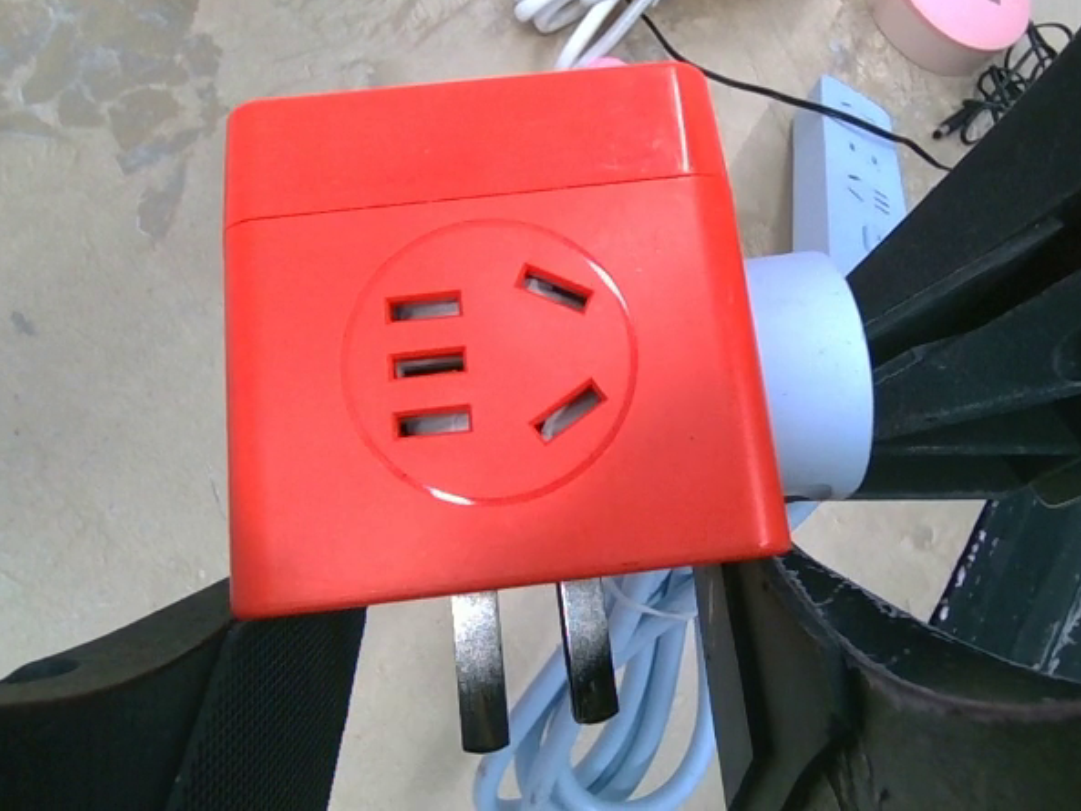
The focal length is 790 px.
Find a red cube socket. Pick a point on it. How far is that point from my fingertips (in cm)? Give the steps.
Where the fingertips would meet: pixel (546, 509), depth ~ 14.8 cm
Red cube socket: pixel (498, 418), depth ~ 8.0 cm
Forward = object depth - fingertip depth = 8.0 - 14.8 = -6.8 cm
Right of the fingertips ~ -0.1 cm
Down from the fingertips ~ -2.0 cm
Distance = sqrt(forward**2 + right**2 + down**2) = sqrt((-6.8)**2 + (-0.1)**2 + (-2.0)**2) = 7.1 cm
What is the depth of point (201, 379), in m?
0.290
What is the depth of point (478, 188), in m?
0.086
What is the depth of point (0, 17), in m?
0.297
